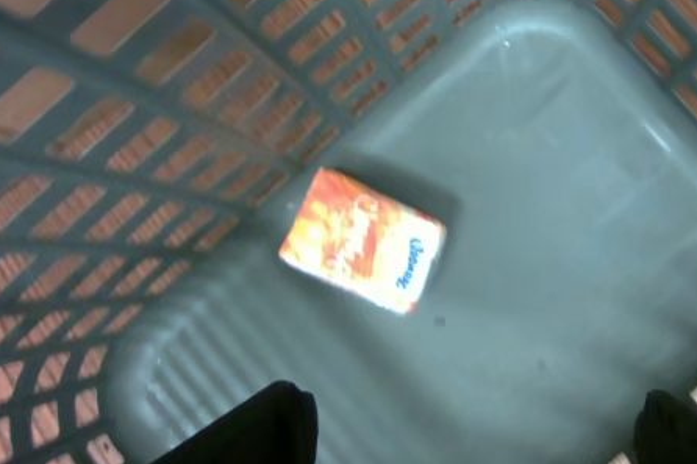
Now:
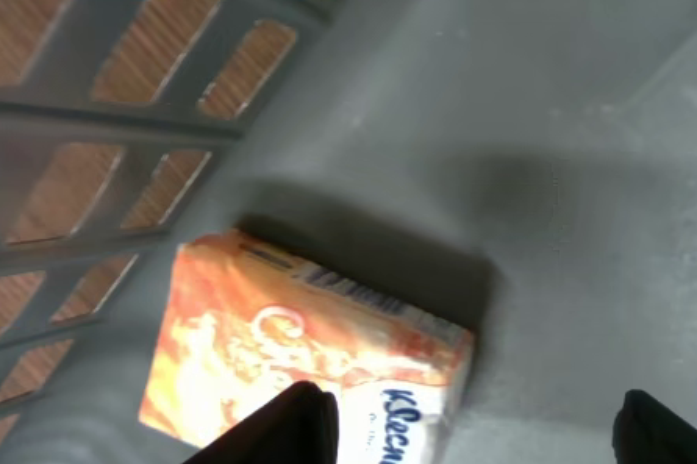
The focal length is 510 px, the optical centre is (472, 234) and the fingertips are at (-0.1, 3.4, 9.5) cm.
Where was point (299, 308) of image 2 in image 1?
[376, 196]
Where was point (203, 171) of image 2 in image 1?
[333, 138]
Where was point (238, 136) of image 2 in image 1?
[351, 128]
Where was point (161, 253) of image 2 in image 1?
[299, 179]
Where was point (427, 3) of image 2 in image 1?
[440, 84]
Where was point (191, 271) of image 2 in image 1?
[326, 179]
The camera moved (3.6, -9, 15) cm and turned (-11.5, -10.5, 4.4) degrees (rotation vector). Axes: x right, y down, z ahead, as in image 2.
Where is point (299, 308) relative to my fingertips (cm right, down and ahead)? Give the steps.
In image 1: (376, 196)
Lens distortion: small
Corrected for the turn = (376, 196) rotated by (11.5, 10.5, -4.4) degrees = (462, 96)
Parallax in y = 96 − 308 = -212 px
Pixels from centre = 96 − 234 = -138 px
Depth = (focal length × move down − pixels from centre × move ahead) ÷ parallax = (510 × (-9) − (-138) × 15) ÷ (-212) = (-4590 − (-2070)) ÷ (-212) = -2520 ÷ (-212) = 11.9 cm
Right of the camera = (x − centre x) × depth ÷ focal length = (299 − 472) × 11.9 ÷ 510 = -4.0 cm
Down from the camera = (y − centre y) × depth ÷ focal length = (308 − 234) × 11.9 ÷ 510 = 1.7 cm
Offset = (right, down, depth) − fingertips = (-4.0, 1.7, 11.9) − (-0.1, 3.4, 9.5) = (-3.9, -1.7, 2.4) cm
Between the fingers? no
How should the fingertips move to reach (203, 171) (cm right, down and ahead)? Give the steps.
In image 1: (333, 138)
Lens distortion: small
Corrected for the turn = (333, 138) rotated by (11.5, 10.5, -4.4) degrees = (414, 39)
Parallax in x = 414 − 203 = 211 px
Pixels from centre = 414 − 472 = -58 px
Depth = (focal length × move right − pixels from centre × move ahead) ÷ parallax = (510 × 3.6 − (-58) × 15) ÷ 211 = (1836 − (-870)) ÷ 211 = 2706 ÷ 211 = 12.8 cm
Right of the camera = (x − centre x) × depth ÷ focal length = (203 − 472) × 12.8 ÷ 510 = -6.8 cm
Down from the camera = (y − centre y) × depth ÷ focal length = (171 − 234) × 12.8 ÷ 510 = -1.6 cm
Offset = (right, down, depth) − fingertips = (-6.8, -1.6, 12.8) − (-0.1, 3.4, 9.5) = (-6.7, -5.0, 3.3) cm
Between the fingers? no
